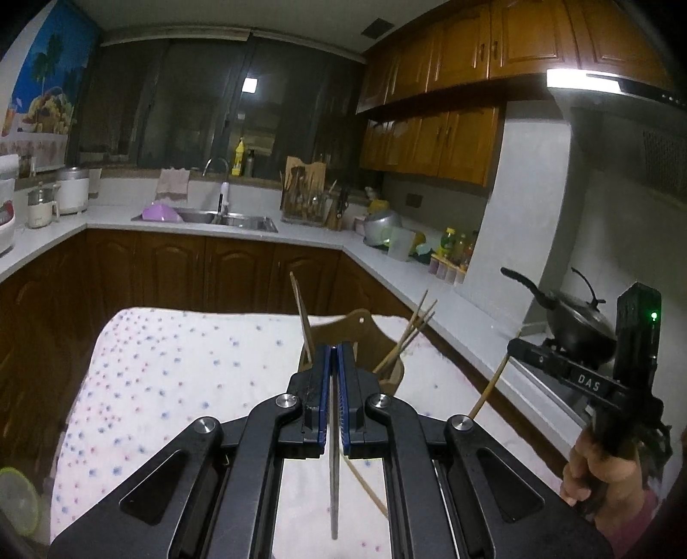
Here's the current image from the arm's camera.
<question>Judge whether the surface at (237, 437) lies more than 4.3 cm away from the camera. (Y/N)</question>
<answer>Y</answer>
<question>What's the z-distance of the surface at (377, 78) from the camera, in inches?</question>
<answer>56.0</answer>
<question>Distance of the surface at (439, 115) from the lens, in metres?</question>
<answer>1.073</answer>
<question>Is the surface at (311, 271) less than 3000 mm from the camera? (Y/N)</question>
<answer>Y</answer>
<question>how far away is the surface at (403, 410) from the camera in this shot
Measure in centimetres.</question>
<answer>7.1</answer>
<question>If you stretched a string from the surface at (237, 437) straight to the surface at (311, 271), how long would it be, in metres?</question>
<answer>1.370</answer>
